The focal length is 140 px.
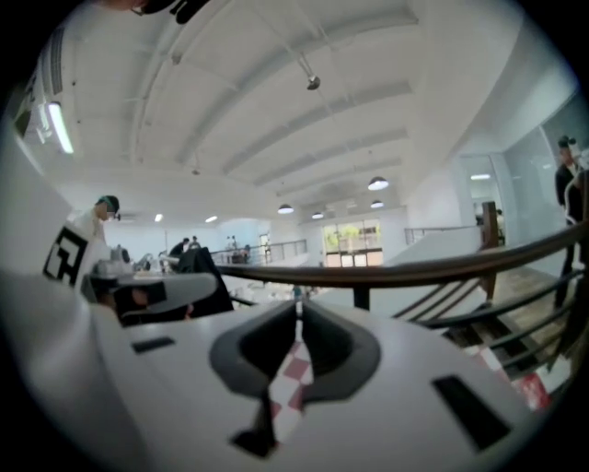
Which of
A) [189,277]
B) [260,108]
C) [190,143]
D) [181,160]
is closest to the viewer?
[189,277]

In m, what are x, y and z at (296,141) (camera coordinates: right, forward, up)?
(-0.020, 3.183, 2.358)

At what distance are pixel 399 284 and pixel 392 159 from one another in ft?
17.06

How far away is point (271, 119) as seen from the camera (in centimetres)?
242.1

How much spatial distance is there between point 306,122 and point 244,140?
1.54 meters

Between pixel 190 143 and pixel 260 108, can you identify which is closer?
pixel 260 108

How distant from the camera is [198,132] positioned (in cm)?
218.0

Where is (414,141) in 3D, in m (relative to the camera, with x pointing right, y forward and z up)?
(2.935, 2.477, 2.308)

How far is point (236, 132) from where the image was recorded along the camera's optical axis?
2.58 m

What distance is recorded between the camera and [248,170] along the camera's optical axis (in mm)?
4181

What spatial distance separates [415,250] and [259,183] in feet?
16.25

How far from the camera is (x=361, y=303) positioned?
0.42 m

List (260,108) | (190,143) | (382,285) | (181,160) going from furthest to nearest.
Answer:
(181,160) > (190,143) > (260,108) > (382,285)

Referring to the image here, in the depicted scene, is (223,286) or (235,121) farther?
(235,121)

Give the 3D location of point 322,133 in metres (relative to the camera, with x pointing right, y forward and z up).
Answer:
(0.612, 2.949, 2.459)

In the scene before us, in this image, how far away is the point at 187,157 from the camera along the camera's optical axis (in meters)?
2.77

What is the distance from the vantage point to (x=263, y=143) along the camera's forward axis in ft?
10.07

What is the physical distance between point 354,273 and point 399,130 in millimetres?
4367

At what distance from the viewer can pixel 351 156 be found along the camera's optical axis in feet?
12.36

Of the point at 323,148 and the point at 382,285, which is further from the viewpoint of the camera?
the point at 323,148

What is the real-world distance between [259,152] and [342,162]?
262.8cm

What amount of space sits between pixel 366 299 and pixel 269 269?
0.43 m

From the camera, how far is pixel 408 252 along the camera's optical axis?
4.887ft
